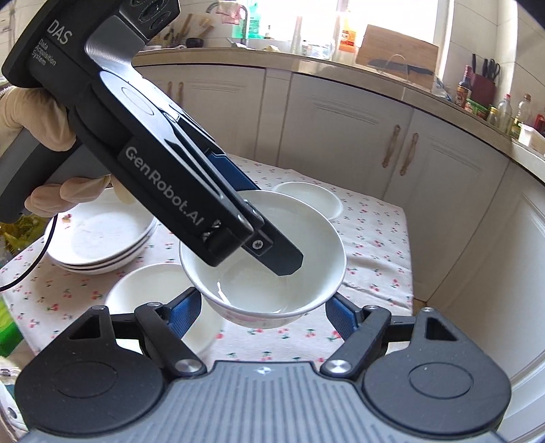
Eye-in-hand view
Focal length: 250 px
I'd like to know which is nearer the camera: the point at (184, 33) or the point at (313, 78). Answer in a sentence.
Comparing the point at (184, 33) and the point at (313, 78), the smaller distance from the camera belongs to the point at (313, 78).
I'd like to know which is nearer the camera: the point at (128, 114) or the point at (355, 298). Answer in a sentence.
Comparing the point at (128, 114) and the point at (355, 298), the smaller distance from the camera belongs to the point at (128, 114).
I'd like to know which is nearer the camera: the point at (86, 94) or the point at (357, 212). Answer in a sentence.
Comparing the point at (86, 94) and the point at (357, 212), the smaller distance from the camera belongs to the point at (86, 94).
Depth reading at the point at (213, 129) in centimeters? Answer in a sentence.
The distance between the camera and the point at (213, 129) comes out to 88.6 cm.
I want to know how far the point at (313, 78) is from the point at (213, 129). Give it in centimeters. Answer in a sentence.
The actual distance between the point at (313, 78) and the point at (213, 129) is close to 42.0 cm.
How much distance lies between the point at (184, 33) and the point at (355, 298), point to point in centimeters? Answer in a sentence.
The direct distance between the point at (184, 33) and the point at (355, 298) works out to 160.5 cm.
